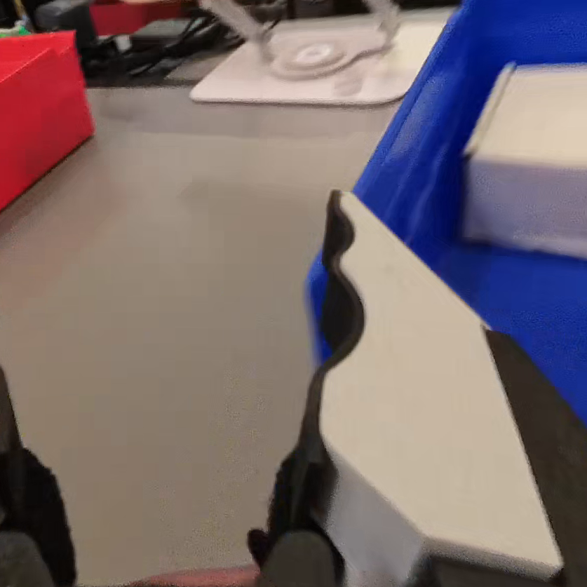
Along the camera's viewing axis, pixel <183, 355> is 317 millimeters out.
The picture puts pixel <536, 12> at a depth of 369 millimeters.
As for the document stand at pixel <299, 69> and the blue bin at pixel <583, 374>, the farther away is the document stand.
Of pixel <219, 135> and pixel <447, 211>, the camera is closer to pixel <447, 211>.
